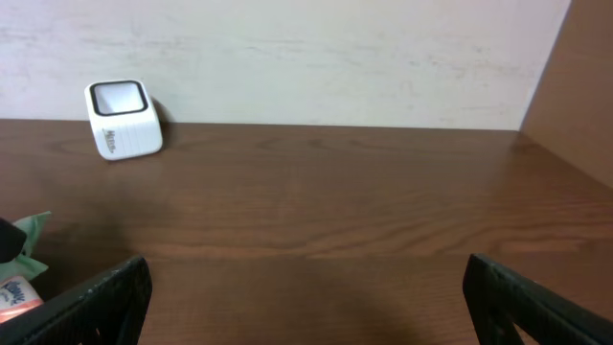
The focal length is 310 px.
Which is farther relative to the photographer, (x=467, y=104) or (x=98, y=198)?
(x=467, y=104)

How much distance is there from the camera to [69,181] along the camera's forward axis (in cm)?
40.7

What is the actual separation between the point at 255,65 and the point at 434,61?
1.094ft

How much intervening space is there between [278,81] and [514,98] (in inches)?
19.11

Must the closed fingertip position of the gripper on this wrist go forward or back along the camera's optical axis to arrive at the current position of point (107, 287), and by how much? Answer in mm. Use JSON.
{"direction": "back", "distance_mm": 19}

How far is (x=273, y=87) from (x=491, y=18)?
1.351ft

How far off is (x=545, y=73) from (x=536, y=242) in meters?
0.424

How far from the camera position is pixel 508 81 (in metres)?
0.614

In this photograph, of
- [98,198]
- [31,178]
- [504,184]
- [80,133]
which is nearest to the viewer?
[98,198]

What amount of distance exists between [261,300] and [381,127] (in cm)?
45.5

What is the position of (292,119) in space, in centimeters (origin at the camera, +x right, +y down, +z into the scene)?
(-2.2, -10.2, 61.2)

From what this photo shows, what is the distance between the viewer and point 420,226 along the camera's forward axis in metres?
0.373

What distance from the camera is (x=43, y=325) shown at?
0.061 m

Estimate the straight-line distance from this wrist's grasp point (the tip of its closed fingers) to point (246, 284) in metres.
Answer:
0.210

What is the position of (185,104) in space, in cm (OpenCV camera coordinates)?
(-22.0, -12.3, 57.7)

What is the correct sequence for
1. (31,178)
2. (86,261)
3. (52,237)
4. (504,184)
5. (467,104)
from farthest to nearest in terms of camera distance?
(467,104)
(504,184)
(31,178)
(52,237)
(86,261)

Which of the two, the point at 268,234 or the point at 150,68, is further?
the point at 150,68

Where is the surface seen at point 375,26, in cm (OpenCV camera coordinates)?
(12.6, -25.3, 54.0)

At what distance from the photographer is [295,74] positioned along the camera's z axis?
1.863 ft

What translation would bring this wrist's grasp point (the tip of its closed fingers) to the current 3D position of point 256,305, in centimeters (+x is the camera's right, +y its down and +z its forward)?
(-4.1, 8.1, 17.3)

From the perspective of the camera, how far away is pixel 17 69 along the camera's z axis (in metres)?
0.520

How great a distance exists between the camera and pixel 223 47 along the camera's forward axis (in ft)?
1.751

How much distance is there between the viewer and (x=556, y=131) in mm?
581

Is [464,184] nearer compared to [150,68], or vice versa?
[464,184]

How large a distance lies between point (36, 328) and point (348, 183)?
401 millimetres

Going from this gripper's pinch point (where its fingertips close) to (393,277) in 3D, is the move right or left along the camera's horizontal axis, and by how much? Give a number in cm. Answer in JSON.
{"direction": "right", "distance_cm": 8.8}

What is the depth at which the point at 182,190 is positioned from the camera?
405mm
